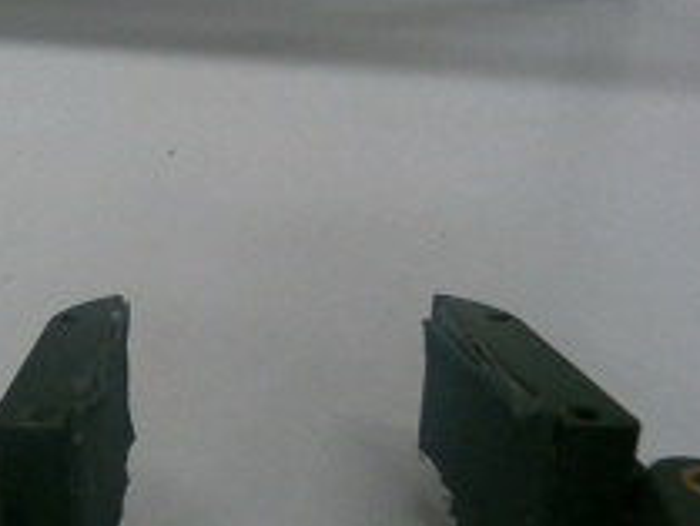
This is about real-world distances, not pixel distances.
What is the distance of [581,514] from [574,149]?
0.107 metres

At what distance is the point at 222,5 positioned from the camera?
21.0 cm

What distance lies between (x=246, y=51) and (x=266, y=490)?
0.400 feet

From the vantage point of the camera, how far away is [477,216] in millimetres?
155

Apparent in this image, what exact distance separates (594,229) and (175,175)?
0.089 meters

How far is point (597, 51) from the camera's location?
186 millimetres

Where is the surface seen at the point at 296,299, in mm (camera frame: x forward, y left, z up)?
(144, 11, -7)

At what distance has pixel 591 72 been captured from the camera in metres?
0.181

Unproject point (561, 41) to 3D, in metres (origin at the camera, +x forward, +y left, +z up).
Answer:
(0.189, -0.049, 0.052)

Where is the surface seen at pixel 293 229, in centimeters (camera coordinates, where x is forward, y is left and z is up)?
(15.5, 1.3, 0.7)

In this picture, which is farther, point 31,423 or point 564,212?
point 564,212

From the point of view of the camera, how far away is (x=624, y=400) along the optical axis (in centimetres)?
12.8

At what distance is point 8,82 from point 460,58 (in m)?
0.122

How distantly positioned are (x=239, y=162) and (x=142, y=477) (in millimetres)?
78

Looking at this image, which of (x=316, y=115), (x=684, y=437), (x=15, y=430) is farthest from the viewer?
(x=316, y=115)

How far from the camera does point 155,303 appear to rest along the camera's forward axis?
14.4cm

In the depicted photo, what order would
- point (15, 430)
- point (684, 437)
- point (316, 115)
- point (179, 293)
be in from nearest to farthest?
point (15, 430) → point (684, 437) → point (179, 293) → point (316, 115)

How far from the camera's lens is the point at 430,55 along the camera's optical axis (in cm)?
18.9

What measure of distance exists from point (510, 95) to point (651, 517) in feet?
0.409

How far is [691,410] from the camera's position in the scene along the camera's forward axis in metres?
0.127

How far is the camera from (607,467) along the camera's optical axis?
0.073 meters

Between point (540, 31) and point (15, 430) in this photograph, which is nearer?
point (15, 430)

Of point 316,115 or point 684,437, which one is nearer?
point 684,437
